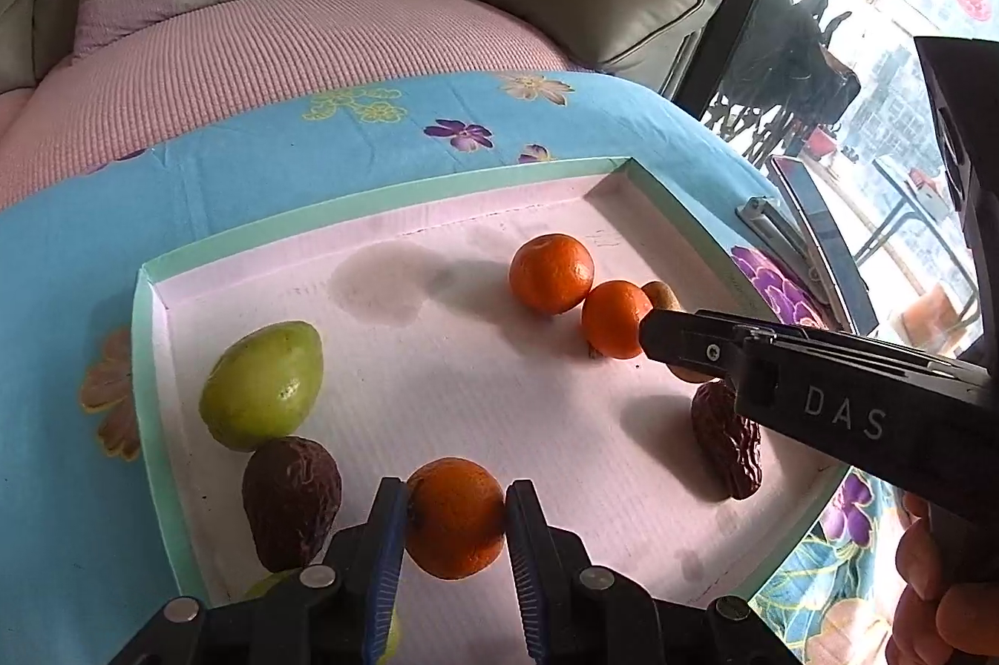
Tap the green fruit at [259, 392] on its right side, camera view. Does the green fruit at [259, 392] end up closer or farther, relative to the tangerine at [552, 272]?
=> farther
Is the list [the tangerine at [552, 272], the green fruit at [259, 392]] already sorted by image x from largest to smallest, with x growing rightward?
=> yes
